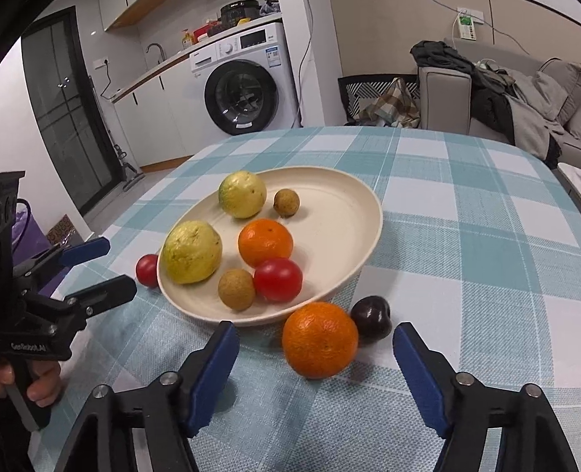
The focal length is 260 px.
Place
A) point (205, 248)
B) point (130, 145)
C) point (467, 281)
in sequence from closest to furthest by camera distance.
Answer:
point (467, 281), point (205, 248), point (130, 145)

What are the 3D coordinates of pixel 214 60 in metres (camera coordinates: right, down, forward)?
(-0.576, -1.286, 1.506)

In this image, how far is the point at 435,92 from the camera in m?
0.985

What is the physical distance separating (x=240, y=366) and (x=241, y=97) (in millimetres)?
1914

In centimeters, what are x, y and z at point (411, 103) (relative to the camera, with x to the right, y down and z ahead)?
(102.5, -120.0, 188.1)

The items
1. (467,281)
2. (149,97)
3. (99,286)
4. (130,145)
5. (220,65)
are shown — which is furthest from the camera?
(130,145)

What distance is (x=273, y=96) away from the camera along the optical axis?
5.166 ft

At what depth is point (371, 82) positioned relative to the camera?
192.4 cm

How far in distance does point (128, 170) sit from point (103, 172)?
1.069 ft

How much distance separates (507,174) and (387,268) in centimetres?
26.5

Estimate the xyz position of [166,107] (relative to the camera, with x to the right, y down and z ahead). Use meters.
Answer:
(-1.105, -1.144, 1.873)

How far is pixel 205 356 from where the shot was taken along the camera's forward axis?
0.081m

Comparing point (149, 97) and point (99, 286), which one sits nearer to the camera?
point (99, 286)

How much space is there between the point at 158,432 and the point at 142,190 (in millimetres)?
2515

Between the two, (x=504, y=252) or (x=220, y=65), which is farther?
(x=220, y=65)

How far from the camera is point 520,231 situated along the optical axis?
17.4 cm

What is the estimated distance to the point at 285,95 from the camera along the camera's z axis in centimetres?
162.7

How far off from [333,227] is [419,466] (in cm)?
19.3

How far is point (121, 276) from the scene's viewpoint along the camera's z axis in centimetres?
14.6

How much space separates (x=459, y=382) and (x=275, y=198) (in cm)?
21.7

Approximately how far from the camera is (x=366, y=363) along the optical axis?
129 millimetres

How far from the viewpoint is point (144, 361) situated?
16.1 centimetres

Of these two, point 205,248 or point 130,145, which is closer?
point 205,248
